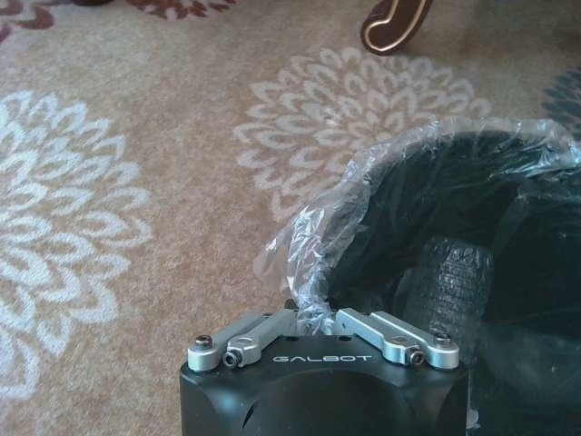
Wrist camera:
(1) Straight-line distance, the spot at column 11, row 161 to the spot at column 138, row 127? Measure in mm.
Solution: 166 millimetres or so.
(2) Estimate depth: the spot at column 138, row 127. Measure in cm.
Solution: 52 centimetres or so.
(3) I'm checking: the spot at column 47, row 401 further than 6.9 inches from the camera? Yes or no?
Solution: yes
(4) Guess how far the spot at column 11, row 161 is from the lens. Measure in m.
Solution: Roughly 0.47 metres.
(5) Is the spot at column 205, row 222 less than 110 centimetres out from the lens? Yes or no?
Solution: yes
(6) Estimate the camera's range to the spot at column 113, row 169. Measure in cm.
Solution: Looks like 48 centimetres.
